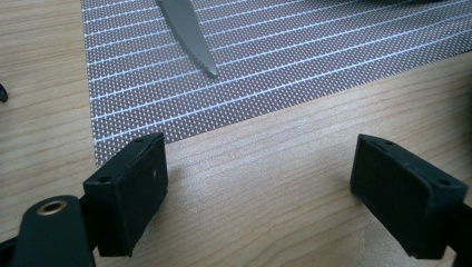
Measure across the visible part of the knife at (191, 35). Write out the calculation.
Actual span ≈ 1.4 cm
Edges: (179, 41), (200, 32)
Apparent span = √((200 - 179)² + (41 - 32)²) = 23 px
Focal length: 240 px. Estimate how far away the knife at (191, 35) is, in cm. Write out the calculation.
Distance = focal length × actual span / apparent span = 240 × 1.4 / 23 = 14.6 cm
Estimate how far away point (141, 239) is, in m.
0.090
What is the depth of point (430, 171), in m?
0.064
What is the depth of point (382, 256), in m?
0.088
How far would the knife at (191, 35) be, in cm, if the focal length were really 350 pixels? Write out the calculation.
Distance = focal length × actual span / apparent span = 350 × 1.4 / 23 = 21.3 cm
